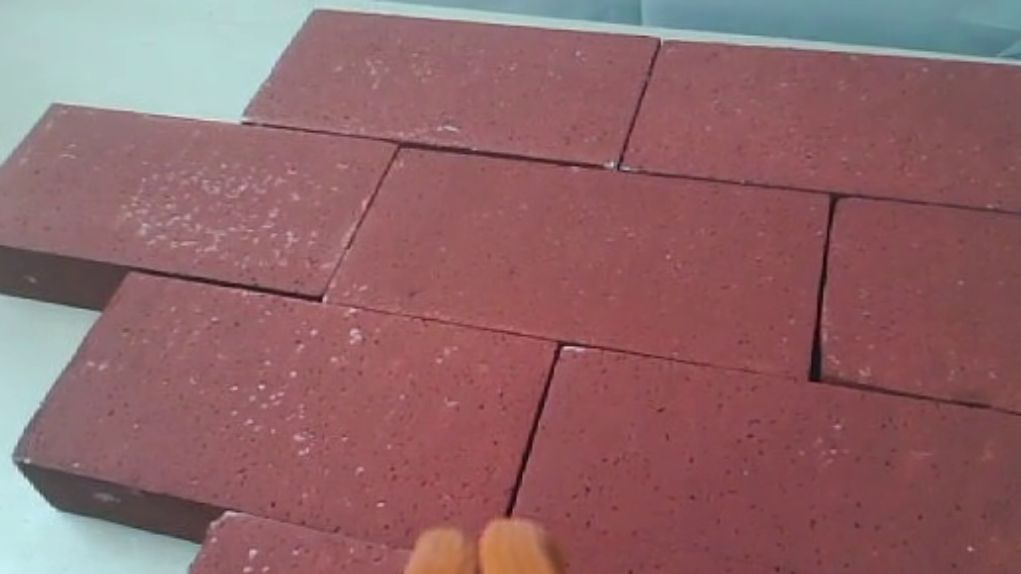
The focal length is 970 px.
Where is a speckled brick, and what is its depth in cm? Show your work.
Pixel: (471, 86)
Endpoints: (273, 72), (636, 101)
Span in the image = √((636 − 273)² + (101 − 72)²) = 364 px
Actual span ≈ 23.0 cm
Depth = focal length × actual span / span in the image = 970 × 23.0 / 364 = 61.3 cm
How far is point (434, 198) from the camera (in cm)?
53.0
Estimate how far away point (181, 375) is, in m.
0.474
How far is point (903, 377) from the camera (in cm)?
42.5
